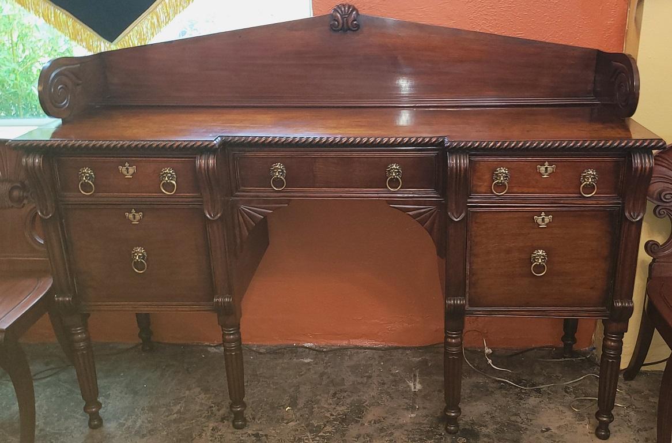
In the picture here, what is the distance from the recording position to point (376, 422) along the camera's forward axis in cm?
196

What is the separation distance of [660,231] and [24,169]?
198 centimetres

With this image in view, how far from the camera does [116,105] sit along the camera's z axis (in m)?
2.04

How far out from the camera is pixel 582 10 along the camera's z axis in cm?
190

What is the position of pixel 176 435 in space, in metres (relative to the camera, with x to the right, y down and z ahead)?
(-0.51, 0.69, 1.94)

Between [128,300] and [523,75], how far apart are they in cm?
140

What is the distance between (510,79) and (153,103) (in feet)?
3.88

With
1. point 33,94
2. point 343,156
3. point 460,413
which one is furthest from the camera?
point 33,94

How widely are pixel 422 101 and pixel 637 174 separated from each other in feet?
2.29

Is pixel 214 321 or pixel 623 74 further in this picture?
pixel 214 321

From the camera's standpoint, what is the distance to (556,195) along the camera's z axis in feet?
5.28

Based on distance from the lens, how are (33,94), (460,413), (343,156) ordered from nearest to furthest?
(343,156), (460,413), (33,94)

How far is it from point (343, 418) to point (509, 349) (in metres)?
0.74

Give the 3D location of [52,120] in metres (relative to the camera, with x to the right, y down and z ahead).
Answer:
(-1.10, -0.39, 2.35)

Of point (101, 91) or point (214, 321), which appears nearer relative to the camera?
point (101, 91)

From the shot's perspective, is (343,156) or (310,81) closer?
(343,156)

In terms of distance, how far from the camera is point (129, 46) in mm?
2051

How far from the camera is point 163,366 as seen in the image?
231 cm

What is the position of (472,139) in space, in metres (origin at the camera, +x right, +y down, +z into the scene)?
(0.35, -0.21, 1.57)

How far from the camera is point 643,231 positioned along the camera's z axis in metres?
2.02

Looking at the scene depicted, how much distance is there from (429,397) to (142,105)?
1399 mm

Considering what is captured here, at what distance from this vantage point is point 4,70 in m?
2.29

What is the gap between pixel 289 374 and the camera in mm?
2230
